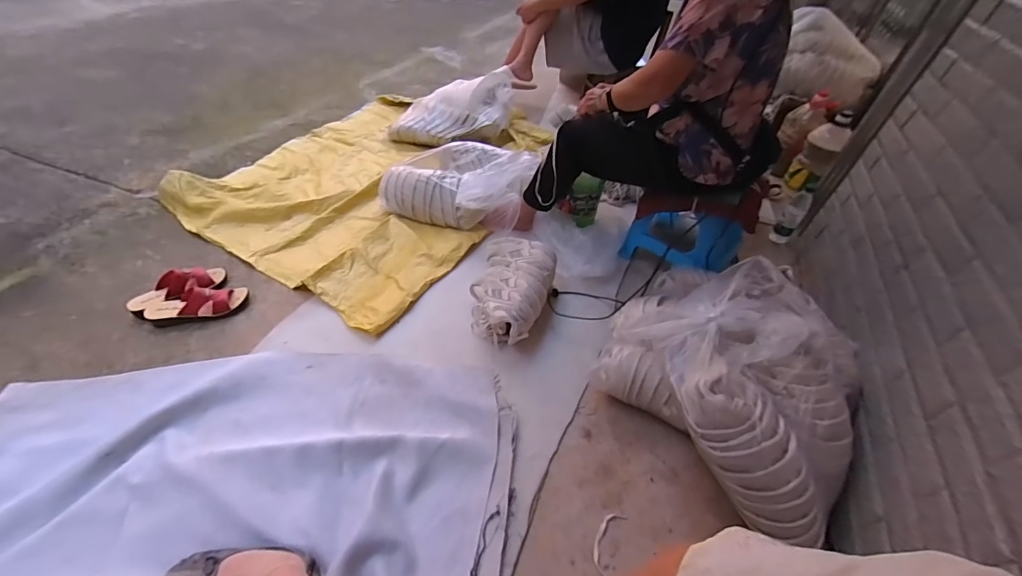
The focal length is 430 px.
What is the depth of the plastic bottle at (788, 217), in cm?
155.7
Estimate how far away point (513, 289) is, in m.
1.121
